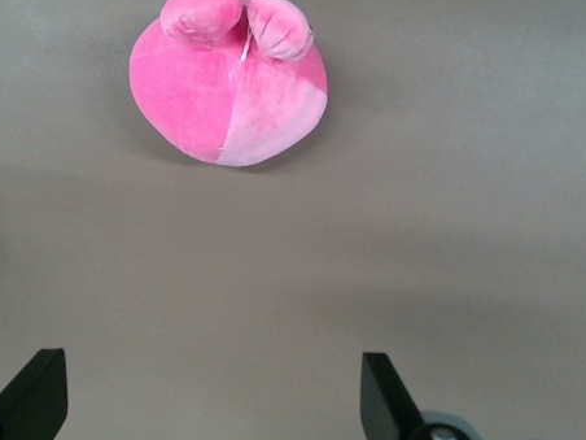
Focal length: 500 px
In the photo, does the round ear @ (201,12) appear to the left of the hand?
Yep.
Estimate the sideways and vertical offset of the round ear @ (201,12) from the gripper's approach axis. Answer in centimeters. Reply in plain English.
To center the round ear @ (201,12) on the tool axis, the gripper moves 2.2 cm to the left and 15.4 cm up.
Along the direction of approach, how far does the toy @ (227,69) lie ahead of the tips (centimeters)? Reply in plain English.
The forward offset of the toy @ (227,69) from the gripper's fingertips along the approach axis is 24.8 cm.
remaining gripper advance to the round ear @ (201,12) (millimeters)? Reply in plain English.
The fingertips would draw level with the round ear @ (201,12) after a forward move of 199 mm.
